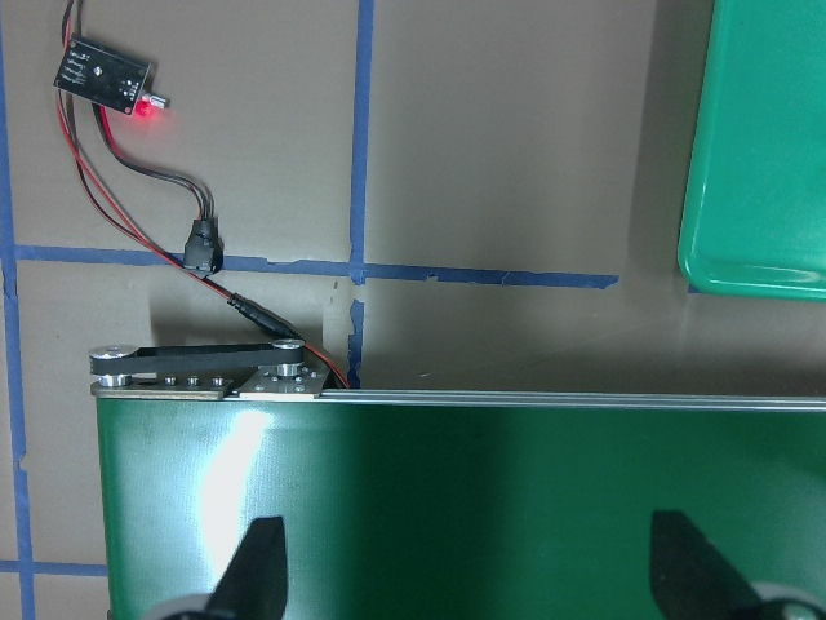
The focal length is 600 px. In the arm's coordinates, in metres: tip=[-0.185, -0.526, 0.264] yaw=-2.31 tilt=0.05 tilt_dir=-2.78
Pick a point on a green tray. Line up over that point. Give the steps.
Green tray: at (753, 238)
Where the gripper would land: (421, 342)
Error right in the image ≈ 0.237 m
Error up in the image ≈ 0.068 m
Image right, in the arm's axes = (cos(yaw), sin(yaw)) = (cos(-2.31), sin(-2.31)) = (-0.674, -0.739)
Image up, in the arm's axes = (-sin(yaw), cos(yaw)) = (0.739, -0.674)
Move = error right × image right + error up × image up = 0.237 × (-0.674, -0.739) + 0.068 × (0.739, -0.674) = (-0.109, -0.221) m
New position = tip + move = (-0.185, -0.526) + (-0.109, -0.221) = (-0.294, -0.747) m
Length of the move = √((-0.109)² + (-0.221)²) = 0.246 m
Already lined up (within 0.02 m)? 0.246 ≥ 0.02, so no
